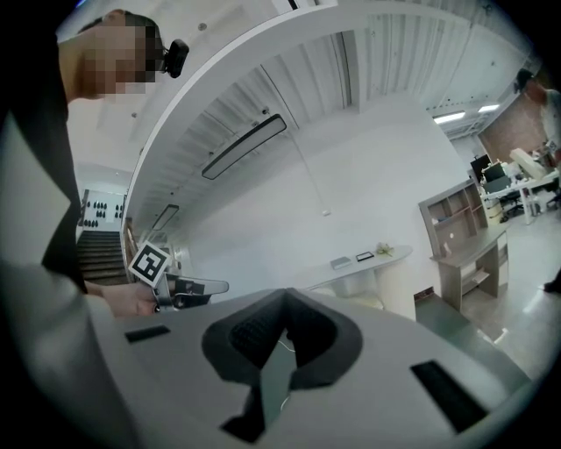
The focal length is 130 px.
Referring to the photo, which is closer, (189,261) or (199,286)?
(199,286)

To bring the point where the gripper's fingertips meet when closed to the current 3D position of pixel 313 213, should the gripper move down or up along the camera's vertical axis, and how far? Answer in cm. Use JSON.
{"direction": "up", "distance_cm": 17.2}

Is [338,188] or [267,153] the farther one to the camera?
[267,153]

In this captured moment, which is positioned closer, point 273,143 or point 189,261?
point 273,143

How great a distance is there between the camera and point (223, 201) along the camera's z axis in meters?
2.295

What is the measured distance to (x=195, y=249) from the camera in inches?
103.26

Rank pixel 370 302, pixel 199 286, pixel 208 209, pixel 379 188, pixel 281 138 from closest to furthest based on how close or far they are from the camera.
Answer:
1. pixel 199 286
2. pixel 370 302
3. pixel 379 188
4. pixel 281 138
5. pixel 208 209

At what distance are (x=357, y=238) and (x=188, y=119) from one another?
2.108m

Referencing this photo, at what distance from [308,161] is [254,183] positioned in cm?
87.8

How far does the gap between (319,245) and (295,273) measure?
46.0 centimetres

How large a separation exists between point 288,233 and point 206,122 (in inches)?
67.66

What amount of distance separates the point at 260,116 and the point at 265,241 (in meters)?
1.667

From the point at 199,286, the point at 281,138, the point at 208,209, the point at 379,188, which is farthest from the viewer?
the point at 208,209

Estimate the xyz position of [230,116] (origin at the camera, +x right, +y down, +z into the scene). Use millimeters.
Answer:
(-613, -1272, 1251)

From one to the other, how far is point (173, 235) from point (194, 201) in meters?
1.609

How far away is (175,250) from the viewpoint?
10.234 ft

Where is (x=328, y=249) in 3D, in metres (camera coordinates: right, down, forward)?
(0.524, 0.301, 1.455)

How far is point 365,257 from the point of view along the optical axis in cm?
106.6

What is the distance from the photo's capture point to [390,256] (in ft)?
2.713

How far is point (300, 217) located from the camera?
1636 millimetres

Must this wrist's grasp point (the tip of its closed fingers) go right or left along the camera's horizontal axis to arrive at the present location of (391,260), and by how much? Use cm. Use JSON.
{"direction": "right", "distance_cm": 75.8}

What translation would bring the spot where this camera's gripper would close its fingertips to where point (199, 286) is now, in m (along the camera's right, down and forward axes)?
(-0.146, 0.063, 0.099)

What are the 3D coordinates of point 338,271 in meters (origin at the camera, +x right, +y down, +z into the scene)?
(0.473, 0.406, 1.029)

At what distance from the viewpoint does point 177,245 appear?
307.2cm

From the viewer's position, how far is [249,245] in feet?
6.383

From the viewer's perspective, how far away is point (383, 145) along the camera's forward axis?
1233mm

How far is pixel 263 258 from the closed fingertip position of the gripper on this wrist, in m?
1.792
